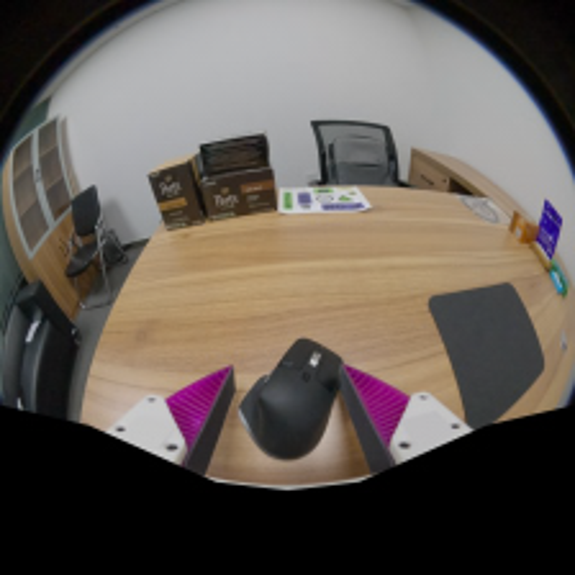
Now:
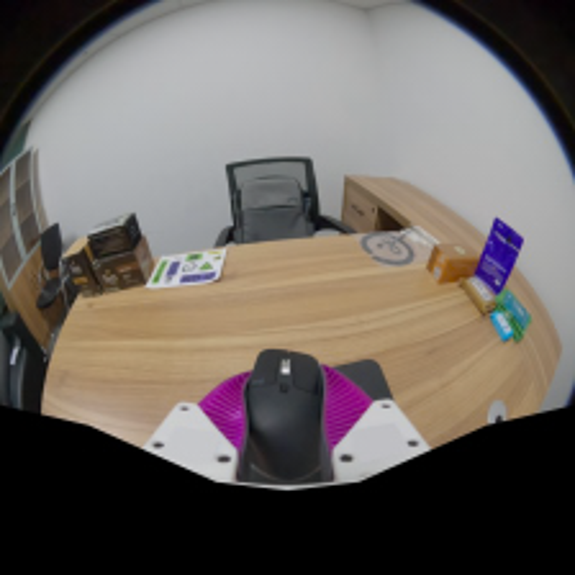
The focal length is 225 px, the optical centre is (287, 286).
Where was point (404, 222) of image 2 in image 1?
[476, 192]
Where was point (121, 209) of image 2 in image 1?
hidden
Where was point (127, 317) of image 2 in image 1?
[264, 240]
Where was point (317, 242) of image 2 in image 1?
[432, 194]
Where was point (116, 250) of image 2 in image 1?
[244, 165]
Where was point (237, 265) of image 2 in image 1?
[378, 201]
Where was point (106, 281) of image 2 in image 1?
[219, 203]
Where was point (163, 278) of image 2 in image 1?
[296, 205]
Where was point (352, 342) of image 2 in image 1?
[495, 270]
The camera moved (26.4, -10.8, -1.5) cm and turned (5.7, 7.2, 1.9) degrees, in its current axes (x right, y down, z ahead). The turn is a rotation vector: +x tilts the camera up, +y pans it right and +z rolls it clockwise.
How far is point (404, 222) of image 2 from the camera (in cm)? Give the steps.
Same point in image 1: (476, 192)
Lens distortion: too large to triangulate
Depth by eye: about 78.2 cm
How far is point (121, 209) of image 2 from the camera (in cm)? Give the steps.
Same point in image 1: hidden, so can't triangulate
Depth by eye: about 135.5 cm
